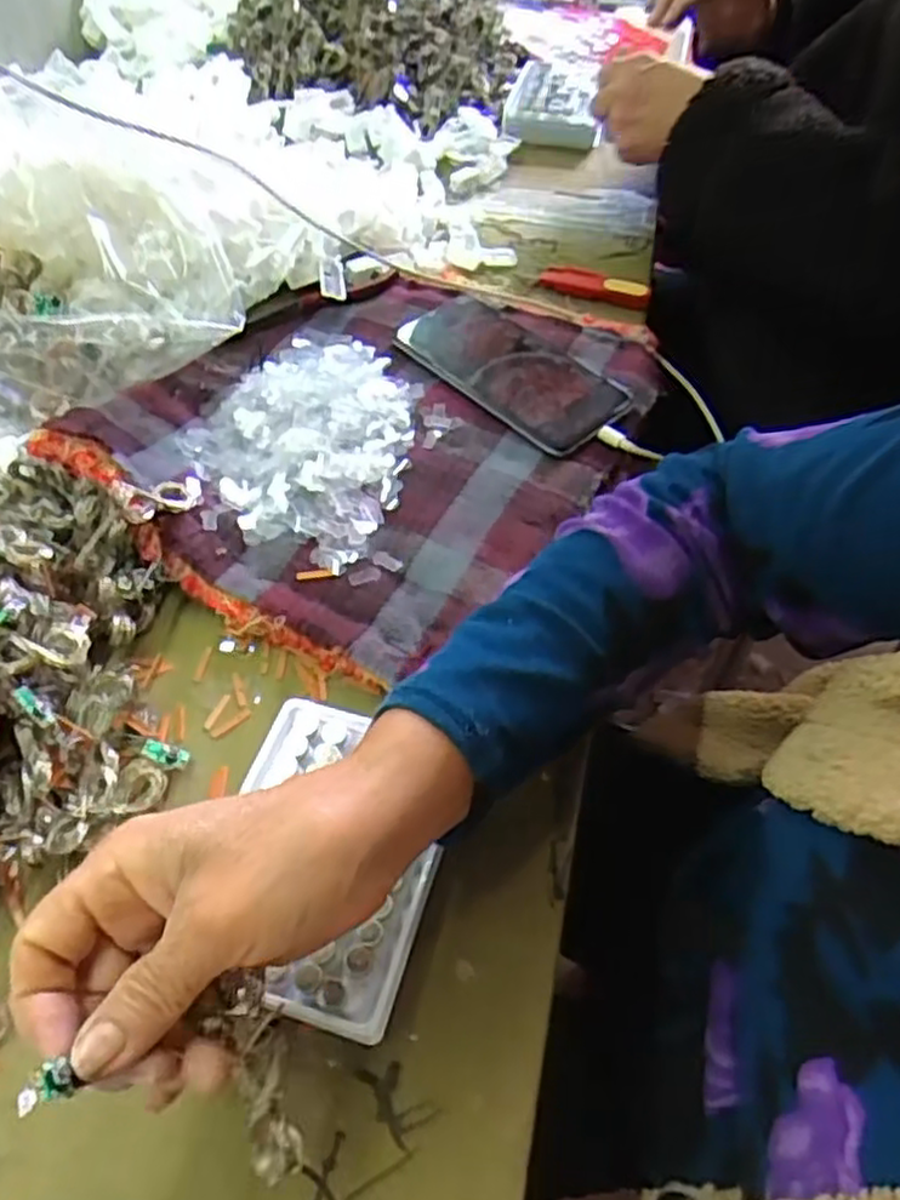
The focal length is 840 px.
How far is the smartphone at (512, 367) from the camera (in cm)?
56.3
